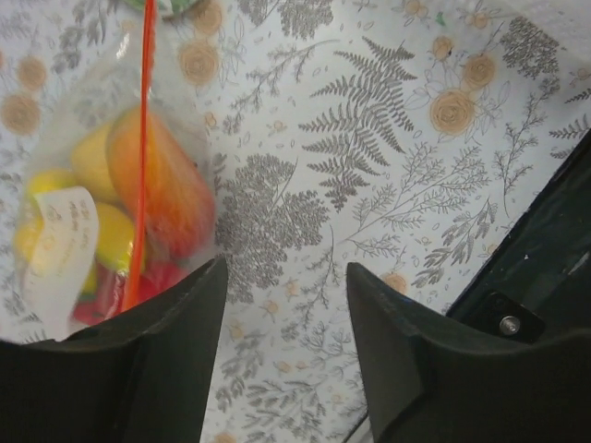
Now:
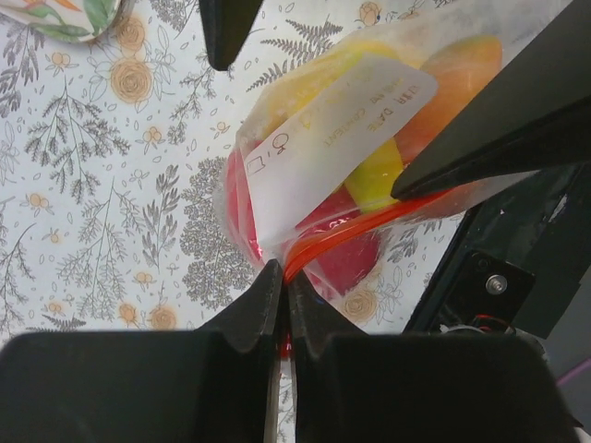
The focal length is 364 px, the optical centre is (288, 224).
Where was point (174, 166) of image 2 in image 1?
[223, 155]
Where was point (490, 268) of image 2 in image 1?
[507, 308]
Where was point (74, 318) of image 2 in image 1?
hidden
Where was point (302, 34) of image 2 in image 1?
[375, 53]
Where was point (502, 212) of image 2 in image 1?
[527, 257]
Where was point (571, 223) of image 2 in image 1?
[587, 279]
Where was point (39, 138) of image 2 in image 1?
[90, 101]
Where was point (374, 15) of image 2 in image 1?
[446, 50]
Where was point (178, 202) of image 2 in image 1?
[219, 191]
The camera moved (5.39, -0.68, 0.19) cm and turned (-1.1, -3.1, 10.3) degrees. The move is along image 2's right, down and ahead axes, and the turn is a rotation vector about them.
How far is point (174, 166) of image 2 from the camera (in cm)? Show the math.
In image 1: (223, 155)
Lens distortion: small
Corrected for the turn = (223, 155) rotated by (1.1, 3.1, -10.3) degrees = (231, 159)
Parallax in x = 231 - 174 = 57 px
Pixels from centre = 231 - 288 = -57 px
Depth = (focal length * move right - pixels from centre * move ahead) / parallax = (364 * 5.39 - (-57) * 0.19) / 57 = (1961.96 - (-10.83)) / 57 = 1972.79 / 57 = 34.6 cm
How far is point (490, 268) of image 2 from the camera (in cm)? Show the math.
In image 1: (507, 308)
Lens distortion: small
Corrected for the turn = (507, 308) rotated by (1.1, 3.1, -10.3) degrees = (545, 260)
Parallax in x = 545 - 490 = 55 px
Pixels from centre = 545 - 288 = 257 px
Depth = (focal length * move right - pixels from centre * move ahead) / parallax = (364 * 5.39 - 257 * 0.19) / 55 = (1961.96 - 48.83) / 55 = 1913.13 / 55 = 34.8 cm
